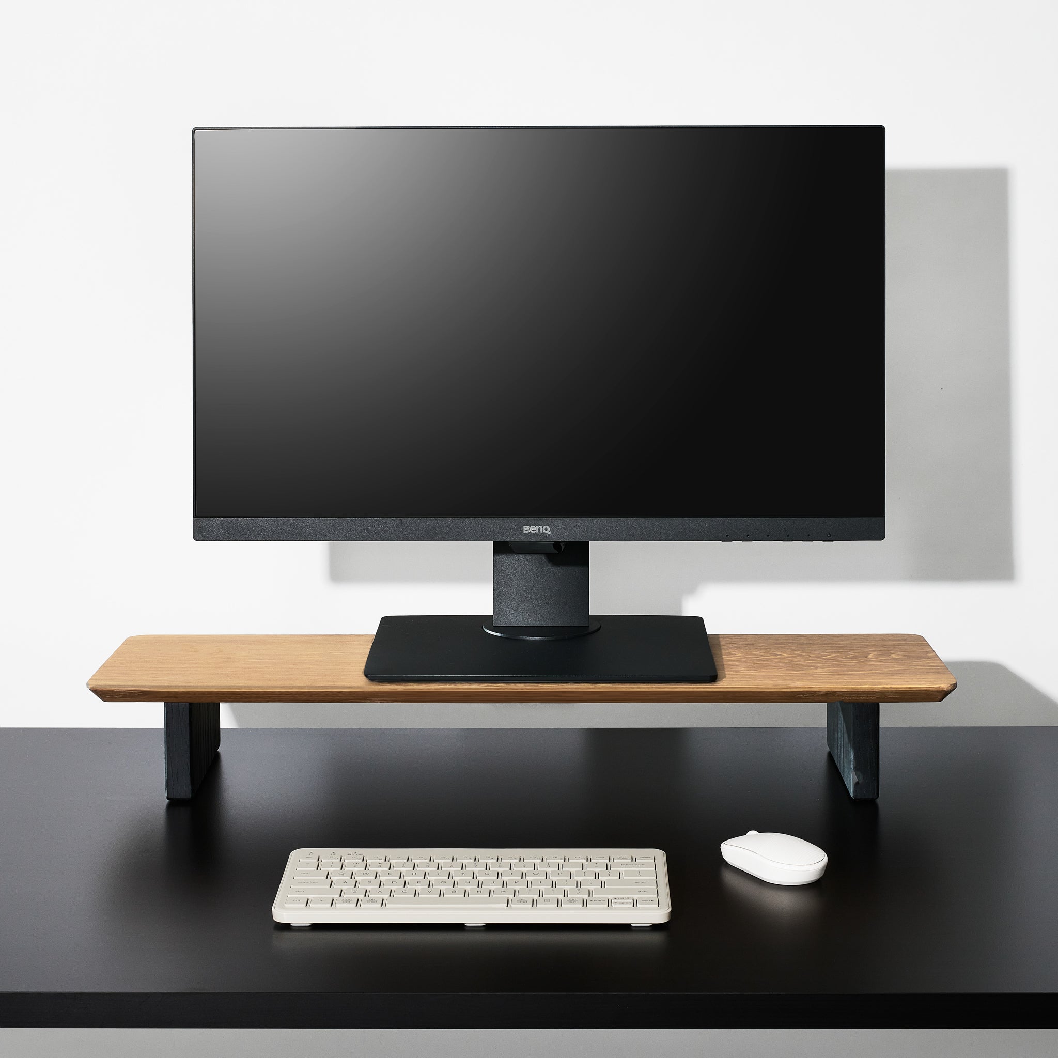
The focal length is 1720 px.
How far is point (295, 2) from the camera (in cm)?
158.3
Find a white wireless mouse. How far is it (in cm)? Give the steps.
Location: (776, 857)
Edges: (720, 848), (825, 867)
Size in the image = sqrt((825 - 720)^2 + (867 - 848)^2) = 107 px
Real size: about 7.9 cm
Distance = focal length * real size / size in the image = 1720 * 7.9 / 107 = 127.0 cm
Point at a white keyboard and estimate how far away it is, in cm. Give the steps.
Location: (475, 887)
Edges: (281, 887), (666, 887)
Size in the image = 666 - 281 = 385 px
Real size: about 27.4 cm
Distance = focal length * real size / size in the image = 1720 * 27.4 / 385 = 122.4 cm
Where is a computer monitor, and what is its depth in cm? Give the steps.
Location: (543, 359)
Edges: (199, 364), (882, 359)
Size in the image = sqrt((882 - 199)^2 + (364 - 359)^2) = 683 px
Real size: about 55.8 cm
Distance = focal length * real size / size in the image = 1720 * 55.8 / 683 = 140.5 cm
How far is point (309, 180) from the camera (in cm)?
139.9
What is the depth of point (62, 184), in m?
1.603
